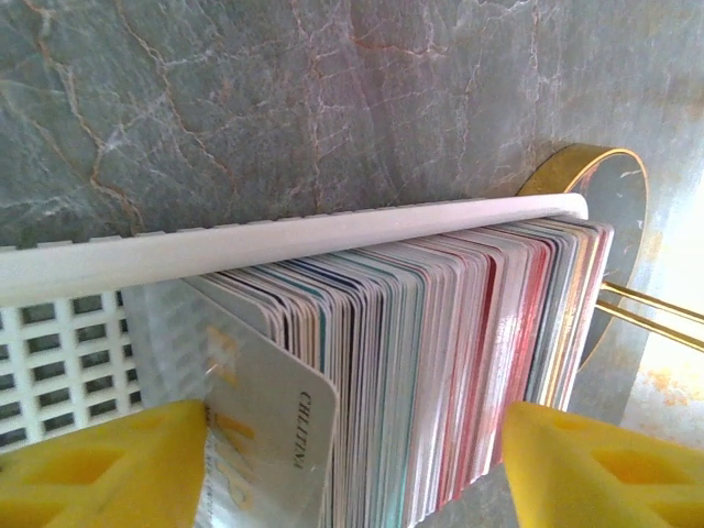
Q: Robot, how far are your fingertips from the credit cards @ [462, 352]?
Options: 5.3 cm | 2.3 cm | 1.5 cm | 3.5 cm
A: 3.5 cm
